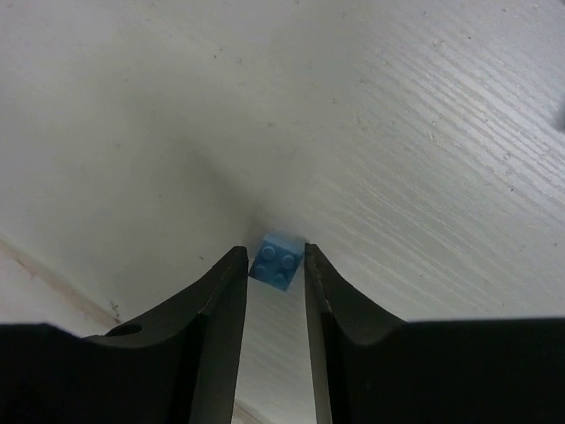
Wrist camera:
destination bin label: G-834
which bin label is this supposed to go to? it's supposed to go to the bin labeled G-834.
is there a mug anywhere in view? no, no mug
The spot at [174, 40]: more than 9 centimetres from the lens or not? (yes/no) yes
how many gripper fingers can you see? two
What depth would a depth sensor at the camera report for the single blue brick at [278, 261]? 15.0 centimetres
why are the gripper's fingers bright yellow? they're not, they're black
